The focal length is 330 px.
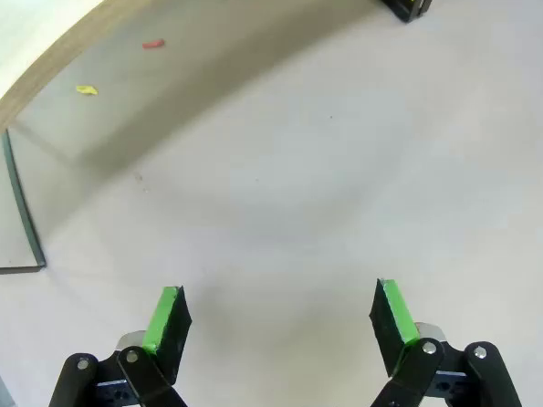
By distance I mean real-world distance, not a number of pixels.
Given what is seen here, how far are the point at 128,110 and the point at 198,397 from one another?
25.9cm

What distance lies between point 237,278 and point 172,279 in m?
0.056

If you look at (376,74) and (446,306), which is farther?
(376,74)

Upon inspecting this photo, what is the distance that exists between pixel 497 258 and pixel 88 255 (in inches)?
13.81

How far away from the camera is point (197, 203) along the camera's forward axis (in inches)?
10.07

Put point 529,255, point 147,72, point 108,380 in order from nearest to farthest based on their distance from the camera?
1. point 108,380
2. point 529,255
3. point 147,72

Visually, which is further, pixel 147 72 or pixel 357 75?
pixel 147 72

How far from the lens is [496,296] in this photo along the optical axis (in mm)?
215

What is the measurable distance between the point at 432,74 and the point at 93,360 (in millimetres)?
286

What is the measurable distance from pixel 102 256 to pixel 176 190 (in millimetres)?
95

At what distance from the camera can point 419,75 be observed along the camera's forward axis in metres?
0.237

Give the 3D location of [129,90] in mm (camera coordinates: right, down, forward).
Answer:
(-131, -104, 274)

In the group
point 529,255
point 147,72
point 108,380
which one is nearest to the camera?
point 108,380

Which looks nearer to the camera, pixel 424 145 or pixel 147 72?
pixel 424 145

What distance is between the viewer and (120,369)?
0.085 meters

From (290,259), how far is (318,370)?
0.091 m

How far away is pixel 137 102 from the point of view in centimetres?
27.1

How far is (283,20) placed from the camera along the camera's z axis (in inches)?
10.10

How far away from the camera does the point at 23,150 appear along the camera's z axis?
0.294m

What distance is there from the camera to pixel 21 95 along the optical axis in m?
0.110

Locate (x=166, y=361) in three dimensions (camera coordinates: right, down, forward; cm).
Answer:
(-3.6, 5.5, 10.2)

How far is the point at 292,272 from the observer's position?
241mm

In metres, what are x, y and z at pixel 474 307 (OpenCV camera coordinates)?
(0.159, 0.082, 0.218)
